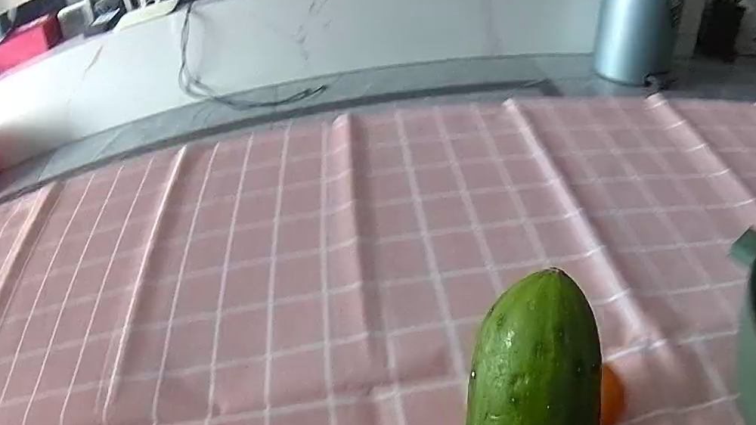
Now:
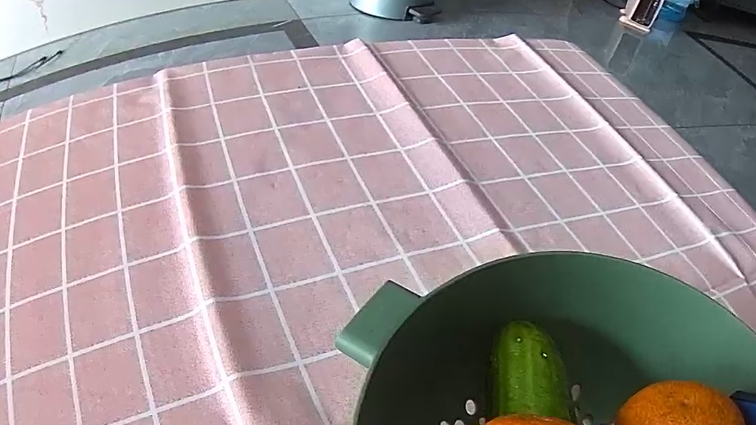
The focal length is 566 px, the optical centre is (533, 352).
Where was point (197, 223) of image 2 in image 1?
[577, 203]
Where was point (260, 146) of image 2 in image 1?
[608, 161]
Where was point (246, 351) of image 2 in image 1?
[630, 280]
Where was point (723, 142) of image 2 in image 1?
out of view
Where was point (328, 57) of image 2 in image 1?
[637, 106]
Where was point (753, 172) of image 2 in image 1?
out of view
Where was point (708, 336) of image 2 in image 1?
out of view
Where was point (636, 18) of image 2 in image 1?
out of view
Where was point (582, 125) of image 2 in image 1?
out of view
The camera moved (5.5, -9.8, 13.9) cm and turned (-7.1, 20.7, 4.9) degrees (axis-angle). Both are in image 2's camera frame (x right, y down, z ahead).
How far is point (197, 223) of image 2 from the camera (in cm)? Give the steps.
Match in image 1: (577, 203)
Lens distortion: too large to triangulate
Depth ≈ 27.2 cm
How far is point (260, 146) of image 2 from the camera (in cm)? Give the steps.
Match in image 1: (608, 161)
Lens distortion: too large to triangulate
Depth ≈ 32.4 cm
